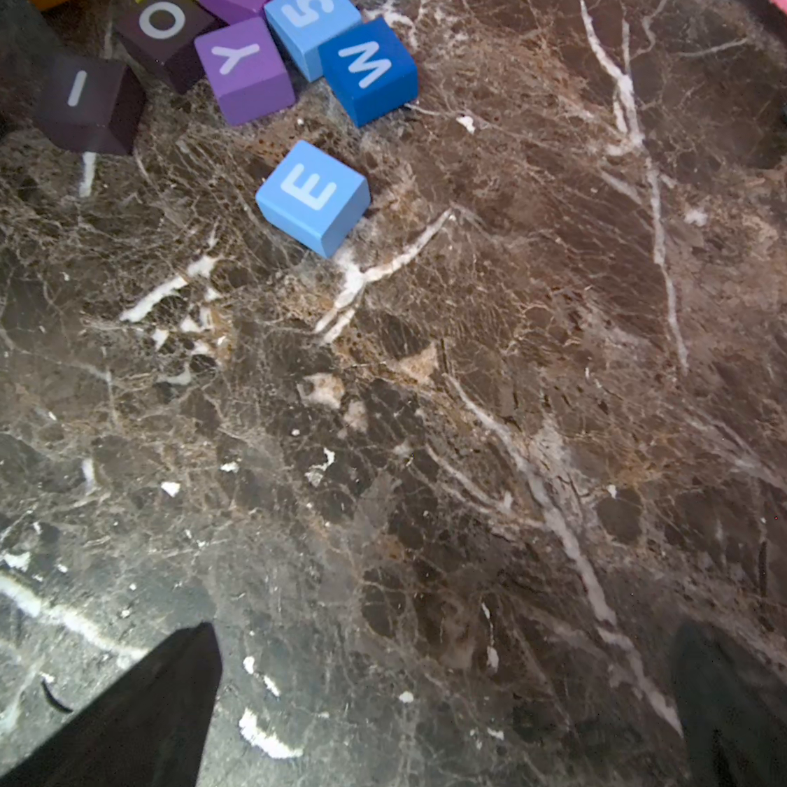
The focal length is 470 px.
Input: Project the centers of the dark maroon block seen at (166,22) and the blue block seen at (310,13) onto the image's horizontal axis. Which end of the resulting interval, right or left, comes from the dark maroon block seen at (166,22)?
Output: left
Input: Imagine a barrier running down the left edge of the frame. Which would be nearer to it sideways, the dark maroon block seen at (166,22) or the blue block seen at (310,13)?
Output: the dark maroon block
